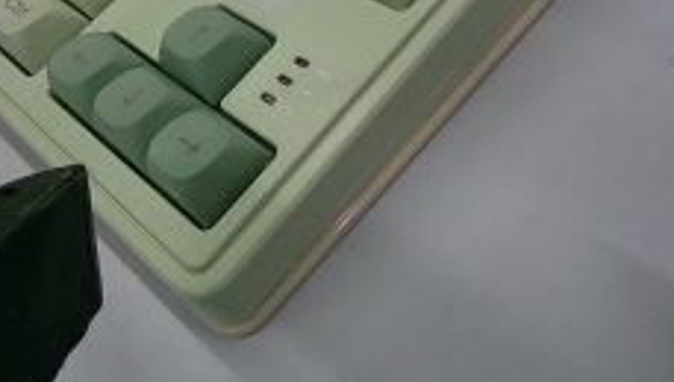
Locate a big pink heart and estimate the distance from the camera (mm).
I don't see a big pink heart.
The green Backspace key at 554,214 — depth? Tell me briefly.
I don't see the green Backspace key anywhere in the frame.
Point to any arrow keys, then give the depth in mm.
148,104, 122 mm
